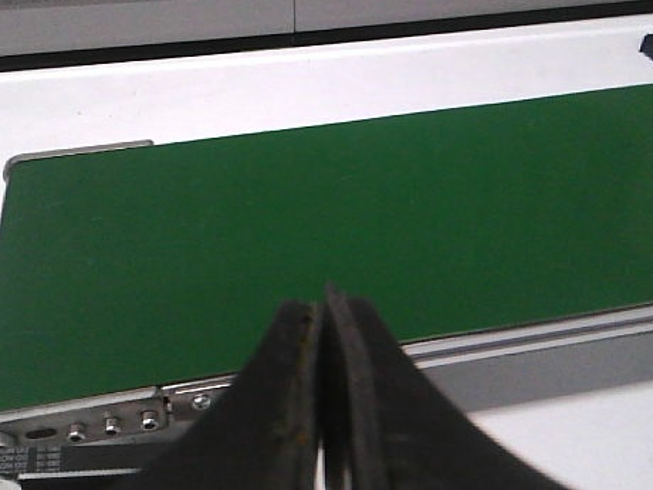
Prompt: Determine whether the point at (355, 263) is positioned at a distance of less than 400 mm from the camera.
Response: yes

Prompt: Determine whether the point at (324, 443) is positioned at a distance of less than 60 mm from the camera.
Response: no

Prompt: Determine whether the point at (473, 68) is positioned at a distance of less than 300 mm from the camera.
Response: no

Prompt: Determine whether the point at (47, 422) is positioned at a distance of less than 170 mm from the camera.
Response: no

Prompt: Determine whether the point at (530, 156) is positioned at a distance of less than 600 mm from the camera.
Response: yes

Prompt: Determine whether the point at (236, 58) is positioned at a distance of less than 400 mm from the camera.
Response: no

